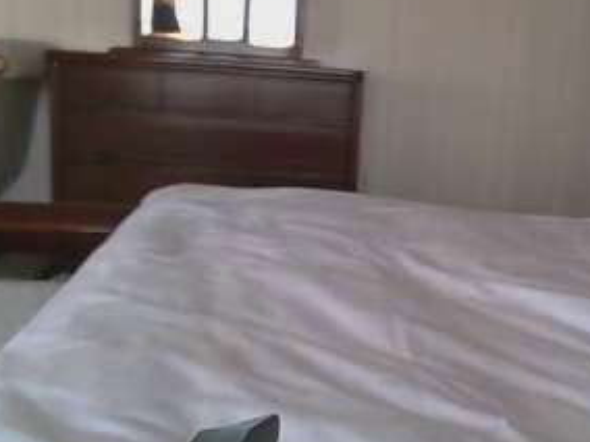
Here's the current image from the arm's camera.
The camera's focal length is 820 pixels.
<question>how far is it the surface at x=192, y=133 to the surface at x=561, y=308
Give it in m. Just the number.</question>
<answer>2.341</answer>
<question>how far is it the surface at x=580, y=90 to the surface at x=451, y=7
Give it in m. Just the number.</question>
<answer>0.713</answer>
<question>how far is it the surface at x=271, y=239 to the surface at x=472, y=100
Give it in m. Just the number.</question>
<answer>2.561</answer>
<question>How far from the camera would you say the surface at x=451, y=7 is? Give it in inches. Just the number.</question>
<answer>140.9</answer>
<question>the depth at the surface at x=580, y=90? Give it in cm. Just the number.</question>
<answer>365.7</answer>
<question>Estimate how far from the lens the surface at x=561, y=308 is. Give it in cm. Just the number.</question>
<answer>99.3</answer>
